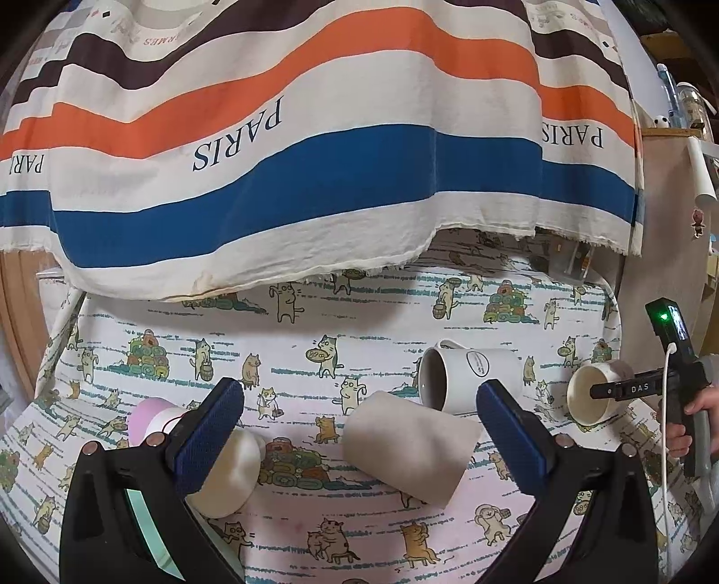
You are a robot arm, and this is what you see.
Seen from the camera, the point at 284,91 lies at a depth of 190 mm.
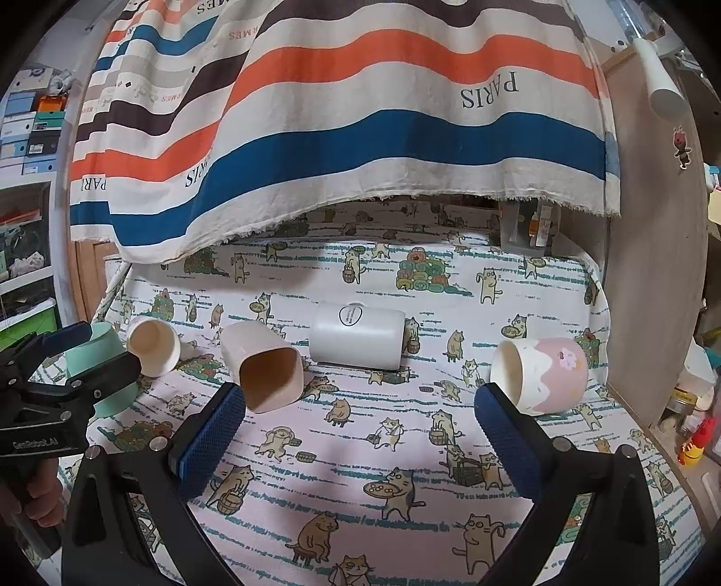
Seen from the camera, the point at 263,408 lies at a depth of 259 mm.
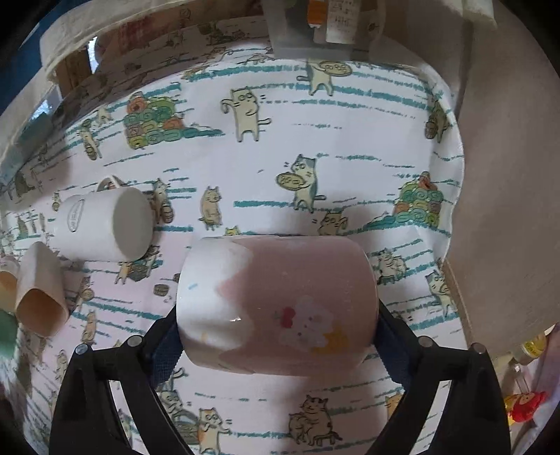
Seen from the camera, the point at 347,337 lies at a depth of 81 mm.
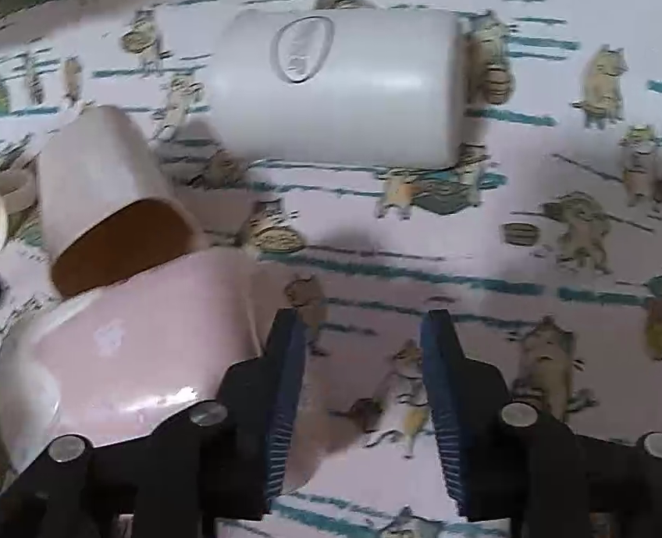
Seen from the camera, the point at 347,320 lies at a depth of 201 mm.
